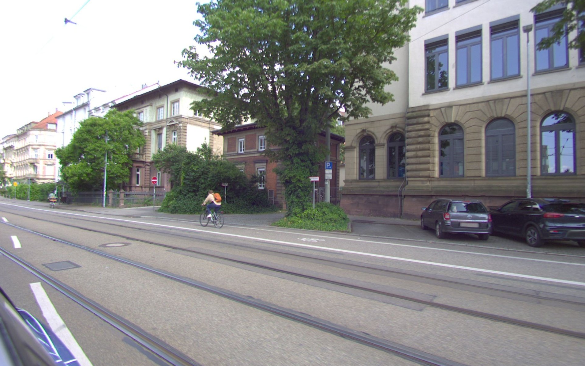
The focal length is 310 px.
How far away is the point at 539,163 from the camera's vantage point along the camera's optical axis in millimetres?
14548

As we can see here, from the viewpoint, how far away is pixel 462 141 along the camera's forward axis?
20.0 meters

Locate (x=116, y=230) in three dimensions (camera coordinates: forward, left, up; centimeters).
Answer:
(1157, 671, -176)

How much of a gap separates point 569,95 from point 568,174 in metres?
3.44

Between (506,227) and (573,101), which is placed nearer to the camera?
(506,227)

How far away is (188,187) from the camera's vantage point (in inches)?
884

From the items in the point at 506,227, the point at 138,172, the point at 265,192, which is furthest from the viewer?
the point at 138,172

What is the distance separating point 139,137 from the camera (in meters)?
34.8

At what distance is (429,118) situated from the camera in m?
17.5

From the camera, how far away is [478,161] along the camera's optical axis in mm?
16029

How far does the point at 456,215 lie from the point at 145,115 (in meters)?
36.9

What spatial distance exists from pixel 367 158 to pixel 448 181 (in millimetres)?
7228

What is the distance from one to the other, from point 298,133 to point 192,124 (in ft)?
74.0

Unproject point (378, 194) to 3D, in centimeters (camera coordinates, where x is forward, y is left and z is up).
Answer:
(1963, -553, -69)

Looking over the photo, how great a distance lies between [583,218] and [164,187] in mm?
33661

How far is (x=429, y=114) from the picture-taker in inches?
683

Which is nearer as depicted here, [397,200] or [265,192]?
[397,200]

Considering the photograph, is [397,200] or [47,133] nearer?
[397,200]

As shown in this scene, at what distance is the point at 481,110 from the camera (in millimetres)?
15996

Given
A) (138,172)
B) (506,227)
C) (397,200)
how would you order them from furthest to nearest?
(138,172) > (397,200) > (506,227)

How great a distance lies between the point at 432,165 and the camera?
57.0ft

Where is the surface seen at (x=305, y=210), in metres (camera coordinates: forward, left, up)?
(15.32, -0.68, -1.35)

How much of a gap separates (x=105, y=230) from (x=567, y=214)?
15871mm
